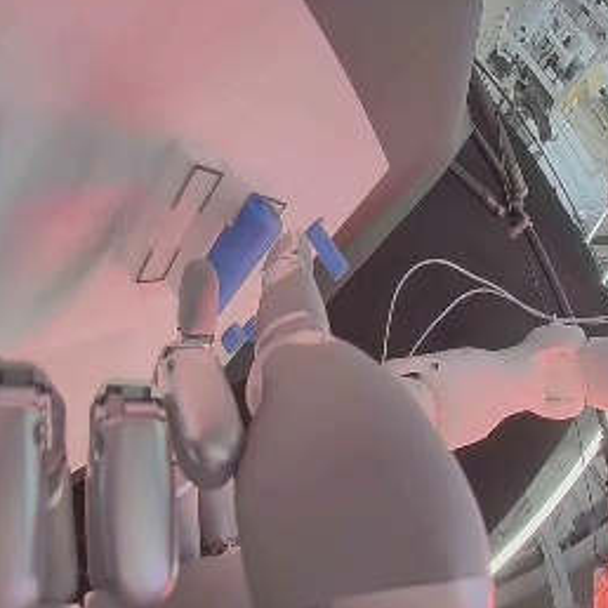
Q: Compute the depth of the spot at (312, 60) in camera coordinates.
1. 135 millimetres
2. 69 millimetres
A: 1
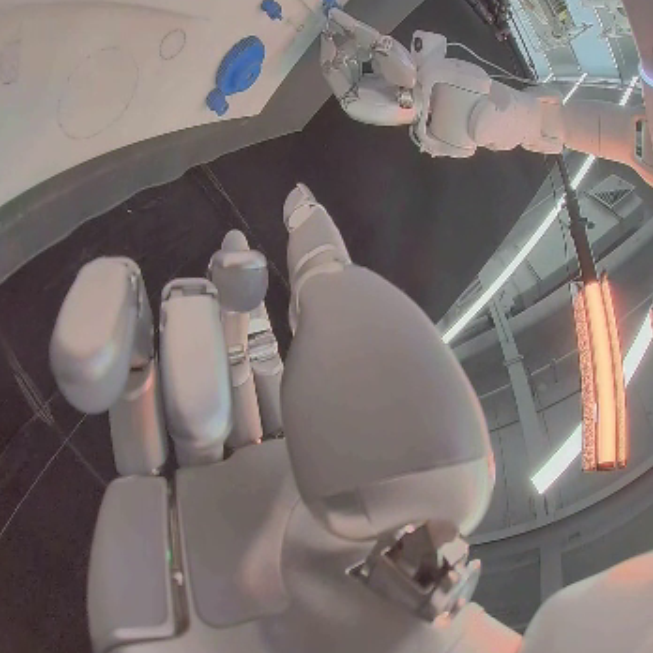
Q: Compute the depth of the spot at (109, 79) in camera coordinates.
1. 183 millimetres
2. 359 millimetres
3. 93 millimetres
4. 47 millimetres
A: 3
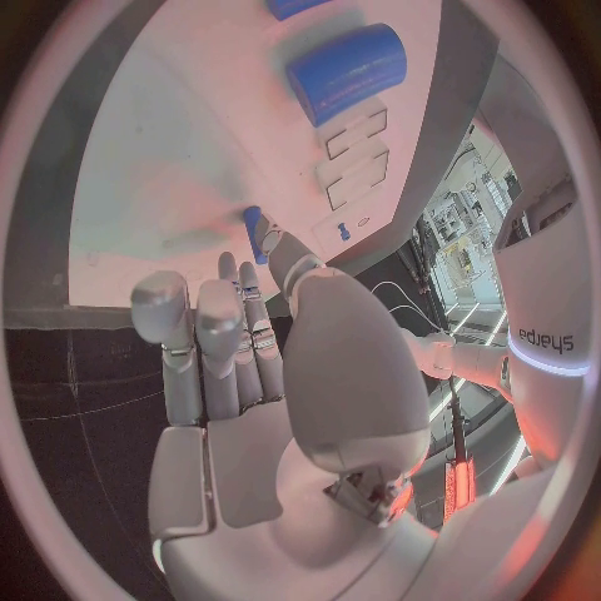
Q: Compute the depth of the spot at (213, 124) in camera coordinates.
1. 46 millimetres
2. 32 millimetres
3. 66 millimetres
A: 3
